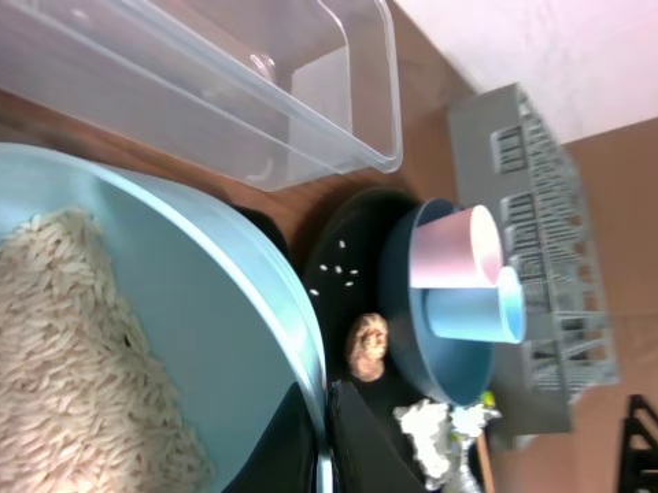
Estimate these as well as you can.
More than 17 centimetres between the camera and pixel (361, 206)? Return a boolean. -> True
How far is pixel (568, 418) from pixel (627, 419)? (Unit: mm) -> Approximately 102 millimetres.
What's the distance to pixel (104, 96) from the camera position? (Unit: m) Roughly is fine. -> I'd estimate 0.20 metres.
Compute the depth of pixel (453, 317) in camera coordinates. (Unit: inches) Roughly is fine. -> Approximately 18 inches.
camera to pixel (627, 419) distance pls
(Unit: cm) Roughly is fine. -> Around 43 centimetres.
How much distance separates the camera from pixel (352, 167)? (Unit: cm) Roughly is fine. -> Roughly 27 centimetres.
